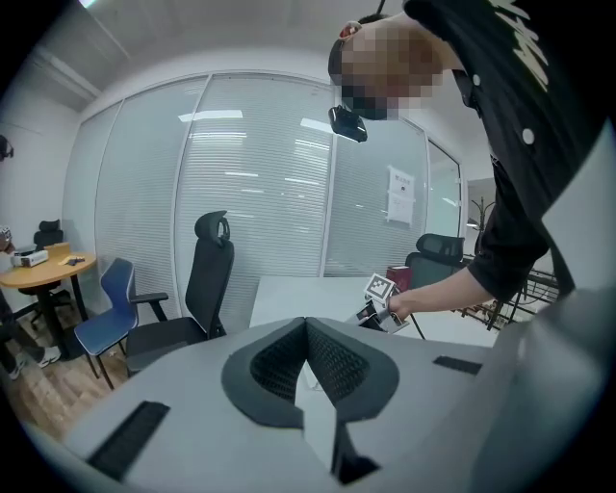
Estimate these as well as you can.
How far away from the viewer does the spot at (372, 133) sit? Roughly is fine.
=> approximately 0.98 m
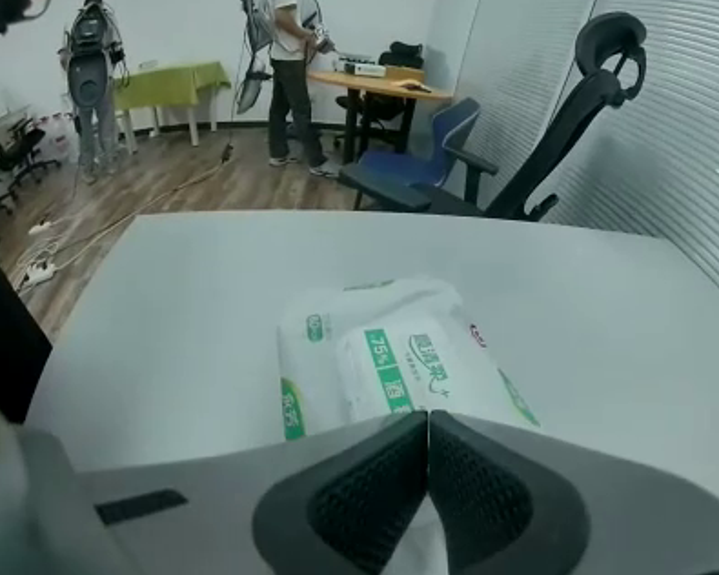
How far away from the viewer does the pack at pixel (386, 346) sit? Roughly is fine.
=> approximately 0.15 m
